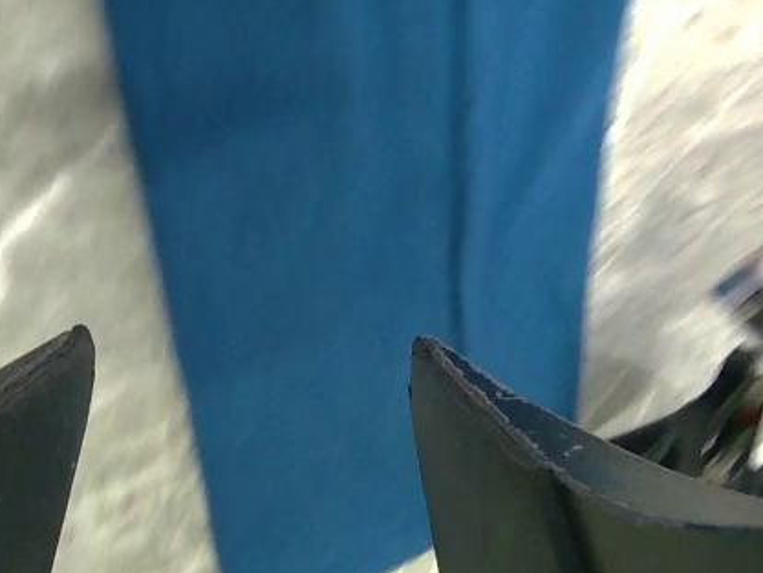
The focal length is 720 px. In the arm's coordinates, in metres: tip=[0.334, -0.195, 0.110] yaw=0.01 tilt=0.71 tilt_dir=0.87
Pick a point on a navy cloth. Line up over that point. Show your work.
Navy cloth: pixel (366, 11)
Going straight down, the gripper lands at: (113, 224)
Gap right in the picture ≈ 0.087 m
Gap up in the picture ≈ 0.064 m
Picture right, in the arm's axes = (cos(yaw), sin(yaw)) = (cos(0.01), sin(0.01)) = (1.000, 0.010)
Picture up, in the arm's axes = (-sin(yaw), cos(yaw)) = (-0.010, 1.000)
Move = gap right * picture right + gap up * picture up = 0.087 * (1.000, 0.010) + 0.064 * (-0.010, 1.000) = (0.086, 0.065) m
Target = tip + move = (0.334, -0.195) + (0.086, 0.065) = (0.420, -0.130) m
Distance to move = sqrt(0.086^2 + 0.065^2) = 0.108 m
Lined up before moving (within 0.02 m)? 0.108 >= 0.02, so no
